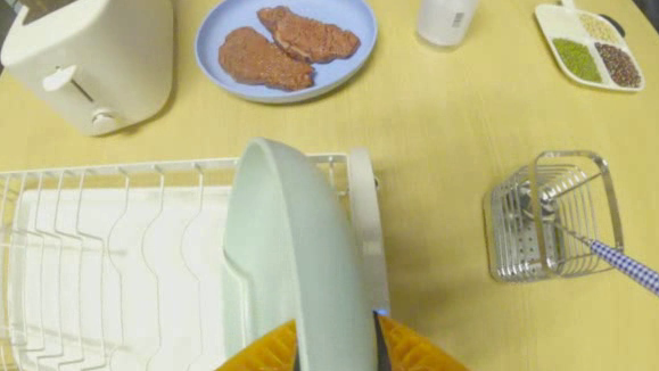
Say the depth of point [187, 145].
Measured from the camera, point [187, 145] is 362 millimetres away.
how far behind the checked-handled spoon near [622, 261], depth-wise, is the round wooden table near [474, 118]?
Measured from the camera, the round wooden table near [474, 118] sits behind the checked-handled spoon near [622, 261] by 182 millimetres.
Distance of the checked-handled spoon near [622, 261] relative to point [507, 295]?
Straight-line distance, point [507, 295] to the checked-handled spoon near [622, 261]: 130 millimetres.
